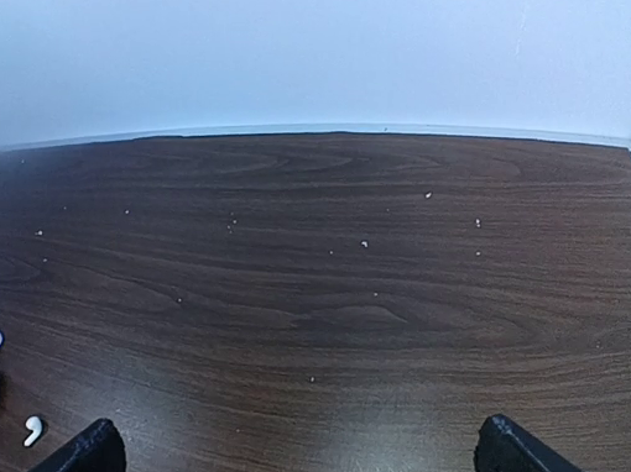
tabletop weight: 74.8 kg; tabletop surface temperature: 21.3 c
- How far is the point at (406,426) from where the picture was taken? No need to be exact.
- 11 inches
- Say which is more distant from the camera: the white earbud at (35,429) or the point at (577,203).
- the point at (577,203)
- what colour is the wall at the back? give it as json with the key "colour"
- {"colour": "pale blue"}
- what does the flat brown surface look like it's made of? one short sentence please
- it looks like wood or a wood-grain laminate.
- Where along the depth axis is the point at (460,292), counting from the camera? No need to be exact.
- 14 inches
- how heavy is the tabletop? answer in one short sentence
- the tabletop weighs 74.8 kg.
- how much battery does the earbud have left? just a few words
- can't tell from the photo
